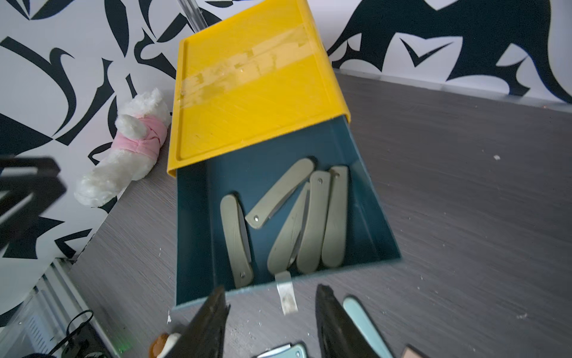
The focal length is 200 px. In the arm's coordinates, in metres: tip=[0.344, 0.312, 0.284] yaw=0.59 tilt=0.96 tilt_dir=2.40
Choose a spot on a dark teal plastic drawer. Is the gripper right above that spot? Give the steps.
Dark teal plastic drawer: pixel (198, 217)
Going straight down, the gripper lands at: (329, 289)
Gap right in the image ≈ -0.122 m
Gap up in the image ≈ 0.069 m
Image right, in the arm's axes = (cos(yaw), sin(yaw)) = (cos(0.59), sin(0.59)) = (0.831, 0.556)
Image up, in the arm's axes = (-sin(yaw), cos(yaw)) = (-0.556, 0.831)
Move = gap right × image right + gap up × image up = -0.122 × (0.831, 0.556) + 0.069 × (-0.556, 0.831) = (-0.140, -0.010) m
Target = tip + move = (0.344, 0.312) + (-0.140, -0.010) = (0.204, 0.302) m
Distance to move = √((-0.140)² + (-0.010)²) = 0.140 m
Lined up (within 0.02 m)? 0.140 ≥ 0.02, so no
